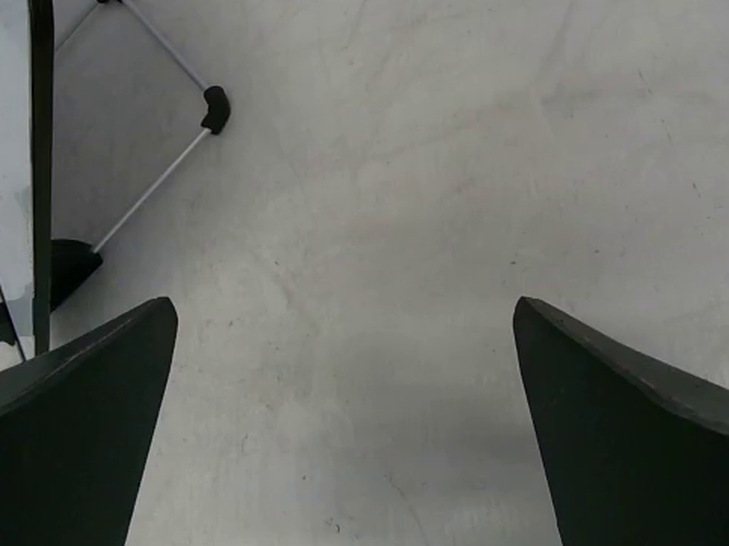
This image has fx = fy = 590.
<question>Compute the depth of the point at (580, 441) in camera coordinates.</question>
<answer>11.1 cm</answer>
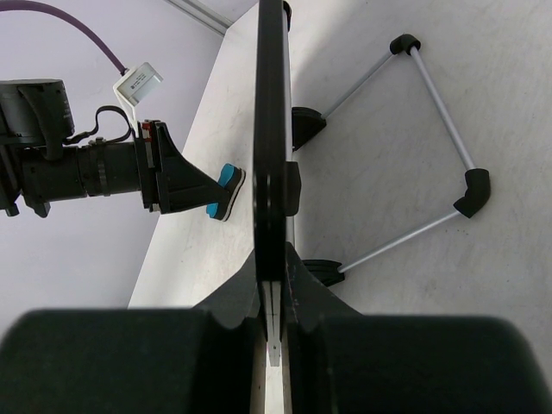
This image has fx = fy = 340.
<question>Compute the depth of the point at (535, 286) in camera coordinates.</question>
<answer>14.2 cm</answer>
